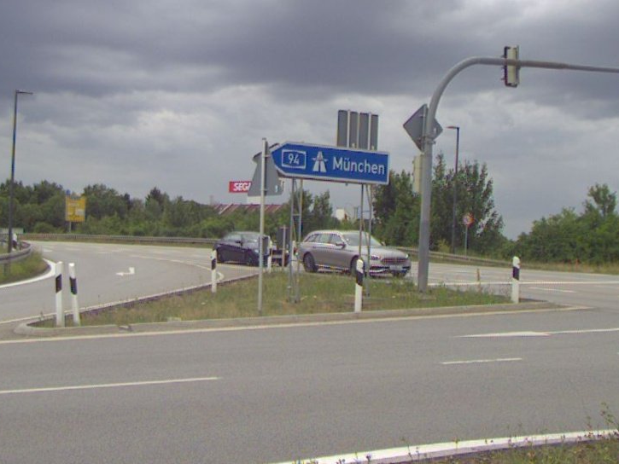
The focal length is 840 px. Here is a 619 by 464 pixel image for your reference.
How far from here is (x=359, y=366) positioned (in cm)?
984

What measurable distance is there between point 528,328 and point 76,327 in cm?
712

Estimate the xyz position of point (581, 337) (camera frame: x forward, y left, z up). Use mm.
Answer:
(13162, -4008, -1519)

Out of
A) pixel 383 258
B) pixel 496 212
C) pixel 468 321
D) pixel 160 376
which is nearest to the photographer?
pixel 160 376

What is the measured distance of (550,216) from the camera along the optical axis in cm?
4749

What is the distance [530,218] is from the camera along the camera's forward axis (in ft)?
158

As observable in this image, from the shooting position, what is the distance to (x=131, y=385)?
814 cm

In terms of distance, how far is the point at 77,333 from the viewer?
469 inches

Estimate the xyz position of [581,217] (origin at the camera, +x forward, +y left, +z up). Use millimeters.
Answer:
(46983, -14219, 749)

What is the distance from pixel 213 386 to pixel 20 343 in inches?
157

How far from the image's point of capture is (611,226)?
47574mm

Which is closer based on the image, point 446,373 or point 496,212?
point 446,373

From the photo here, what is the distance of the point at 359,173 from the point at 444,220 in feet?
115

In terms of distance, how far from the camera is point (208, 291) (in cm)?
2000

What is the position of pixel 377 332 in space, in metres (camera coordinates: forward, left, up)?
(12.99, -1.01, -1.47)

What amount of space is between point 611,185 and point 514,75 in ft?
88.5

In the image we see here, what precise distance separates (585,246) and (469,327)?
115ft

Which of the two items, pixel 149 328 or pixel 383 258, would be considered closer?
pixel 149 328

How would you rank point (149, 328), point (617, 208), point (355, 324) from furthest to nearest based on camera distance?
1. point (617, 208)
2. point (355, 324)
3. point (149, 328)

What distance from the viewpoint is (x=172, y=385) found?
26.7 feet

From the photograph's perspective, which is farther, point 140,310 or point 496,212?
point 496,212

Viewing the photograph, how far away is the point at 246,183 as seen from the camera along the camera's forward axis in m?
16.9

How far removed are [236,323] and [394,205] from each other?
44.6 meters
